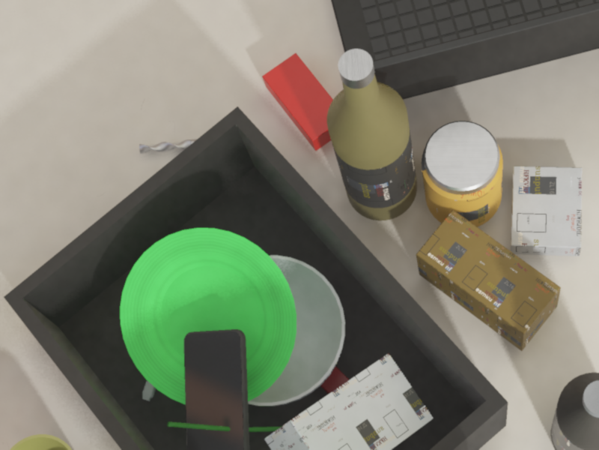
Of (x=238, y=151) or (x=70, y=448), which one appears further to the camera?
(x=238, y=151)

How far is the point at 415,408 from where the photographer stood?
1231 millimetres

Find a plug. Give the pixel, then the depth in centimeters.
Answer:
(148, 391), 135.8 centimeters

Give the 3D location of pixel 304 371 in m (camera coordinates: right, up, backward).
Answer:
(0.005, -0.150, -1.343)

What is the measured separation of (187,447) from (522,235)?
399 mm

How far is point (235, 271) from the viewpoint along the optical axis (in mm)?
1276

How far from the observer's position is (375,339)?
1.352 meters

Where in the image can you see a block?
(301, 99)

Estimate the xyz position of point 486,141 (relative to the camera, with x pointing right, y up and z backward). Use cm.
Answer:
(18.3, 8.2, -128.4)

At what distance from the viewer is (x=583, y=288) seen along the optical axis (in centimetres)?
134.3

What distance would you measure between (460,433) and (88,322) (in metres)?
0.433

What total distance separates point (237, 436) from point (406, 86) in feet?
1.329

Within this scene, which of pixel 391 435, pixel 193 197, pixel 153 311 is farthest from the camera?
pixel 193 197

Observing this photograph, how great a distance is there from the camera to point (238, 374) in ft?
4.036

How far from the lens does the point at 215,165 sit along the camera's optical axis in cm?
136.2

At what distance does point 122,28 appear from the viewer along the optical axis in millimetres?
1513

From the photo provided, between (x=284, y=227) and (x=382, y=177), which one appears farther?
(x=284, y=227)

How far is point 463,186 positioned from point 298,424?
0.934 feet

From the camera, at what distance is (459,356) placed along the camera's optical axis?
3.988 feet
